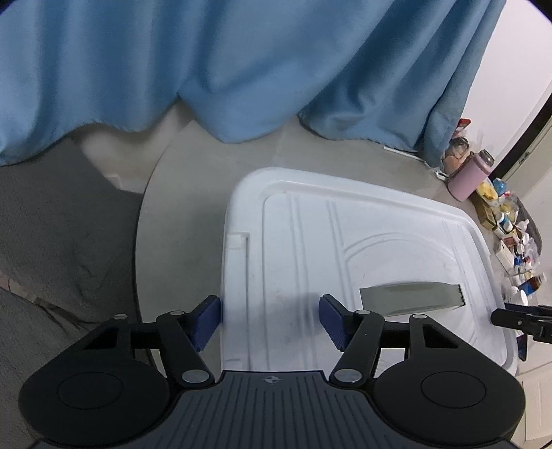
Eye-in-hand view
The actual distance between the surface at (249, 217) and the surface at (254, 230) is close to 1.1cm.
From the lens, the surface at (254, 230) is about 18.1cm away.
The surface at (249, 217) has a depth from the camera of 18.5cm.
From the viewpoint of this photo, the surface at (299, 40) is 41.3cm away.
